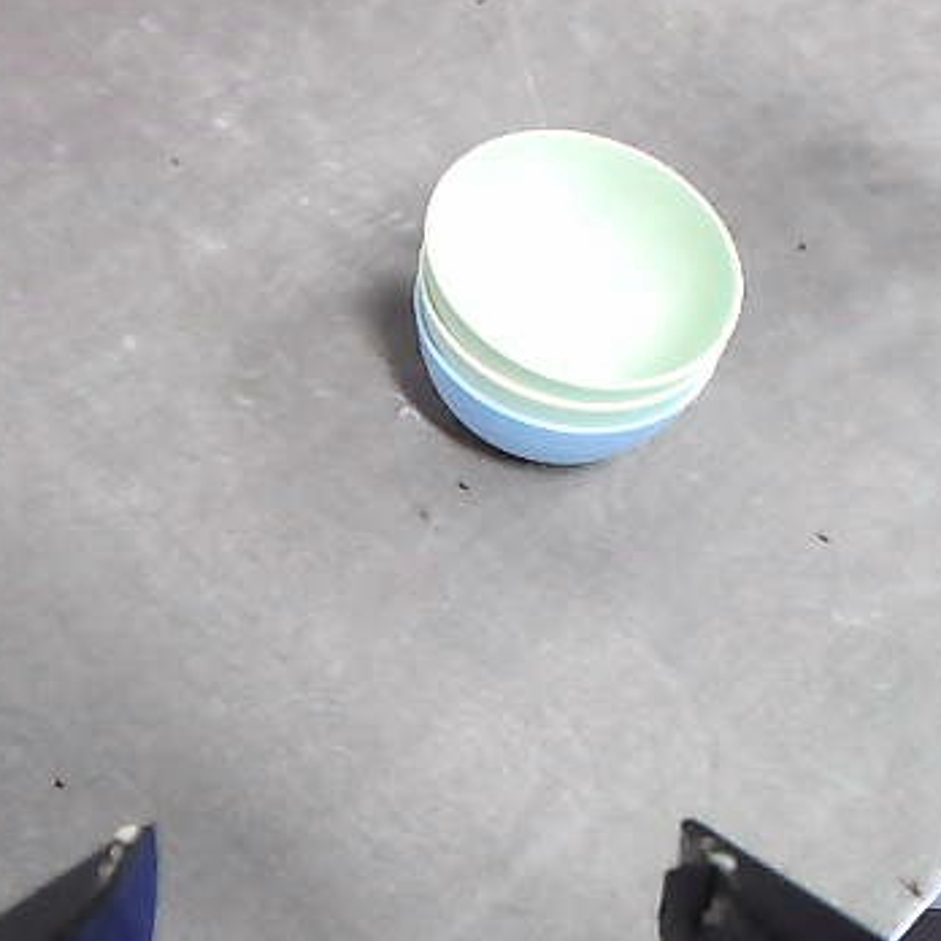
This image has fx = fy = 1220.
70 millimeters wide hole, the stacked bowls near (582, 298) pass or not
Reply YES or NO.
NO
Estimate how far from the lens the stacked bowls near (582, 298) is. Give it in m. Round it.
~0.57 meters
